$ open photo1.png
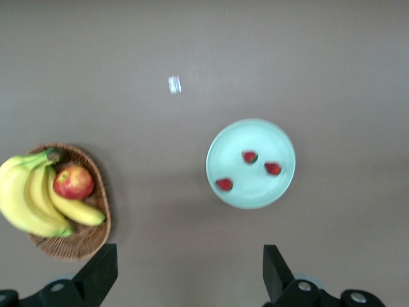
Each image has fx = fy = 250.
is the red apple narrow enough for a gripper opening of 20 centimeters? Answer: yes
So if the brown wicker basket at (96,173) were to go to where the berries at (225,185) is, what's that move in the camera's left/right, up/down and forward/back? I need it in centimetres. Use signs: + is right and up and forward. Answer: 28.6, -2.8, 0.4
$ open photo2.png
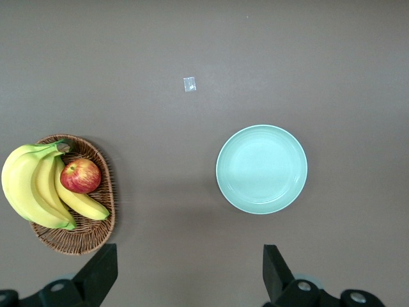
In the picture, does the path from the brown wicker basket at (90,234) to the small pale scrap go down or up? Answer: up
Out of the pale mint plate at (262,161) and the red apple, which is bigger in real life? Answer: pale mint plate
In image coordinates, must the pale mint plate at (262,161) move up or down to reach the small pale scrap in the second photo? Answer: up
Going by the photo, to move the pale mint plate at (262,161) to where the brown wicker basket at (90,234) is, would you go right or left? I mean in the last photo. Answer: left
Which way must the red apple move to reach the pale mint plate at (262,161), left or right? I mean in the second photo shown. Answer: right
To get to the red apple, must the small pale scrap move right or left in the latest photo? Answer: left
